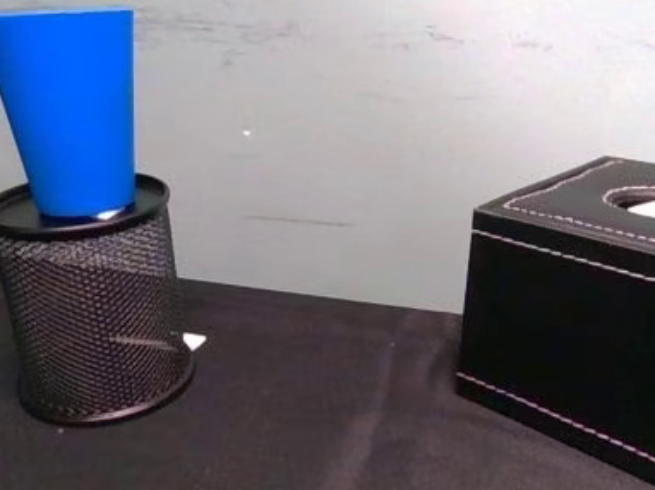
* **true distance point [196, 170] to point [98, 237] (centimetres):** 47.7
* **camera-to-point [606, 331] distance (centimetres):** 26.8
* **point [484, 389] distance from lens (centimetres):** 31.9
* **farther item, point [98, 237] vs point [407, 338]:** point [407, 338]
